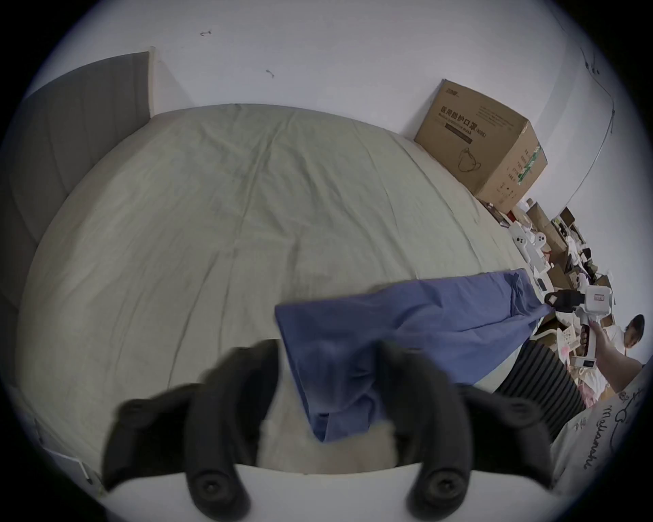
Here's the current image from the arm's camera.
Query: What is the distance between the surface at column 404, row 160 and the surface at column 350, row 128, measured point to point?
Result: I'd say 28 cm.
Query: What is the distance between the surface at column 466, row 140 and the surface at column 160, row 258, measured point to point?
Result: I'd say 121 cm.
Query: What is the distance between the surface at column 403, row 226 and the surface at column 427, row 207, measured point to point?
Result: I'd say 15 cm.
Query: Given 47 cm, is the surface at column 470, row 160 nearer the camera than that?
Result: no
